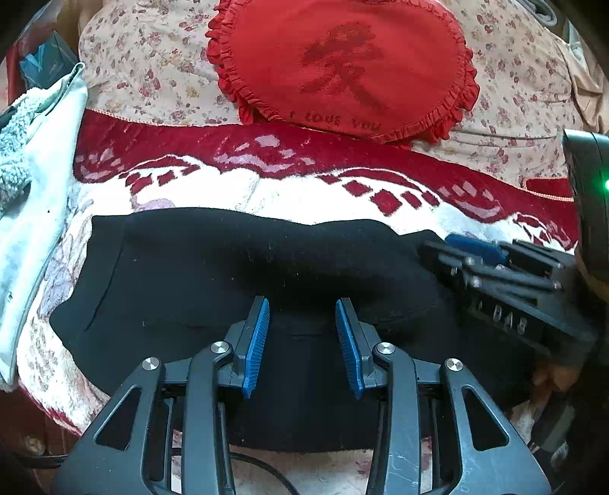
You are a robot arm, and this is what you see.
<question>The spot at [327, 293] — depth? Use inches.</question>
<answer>around 5.1 in</answer>
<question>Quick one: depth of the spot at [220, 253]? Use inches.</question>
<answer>around 5.1 in</answer>
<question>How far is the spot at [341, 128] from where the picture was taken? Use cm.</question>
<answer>around 30.7 cm</answer>
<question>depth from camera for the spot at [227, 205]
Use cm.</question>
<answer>around 18.4 cm</answer>
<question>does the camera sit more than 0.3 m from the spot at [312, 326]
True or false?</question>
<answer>false</answer>
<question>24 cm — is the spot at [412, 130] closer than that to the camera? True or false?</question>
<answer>false</answer>
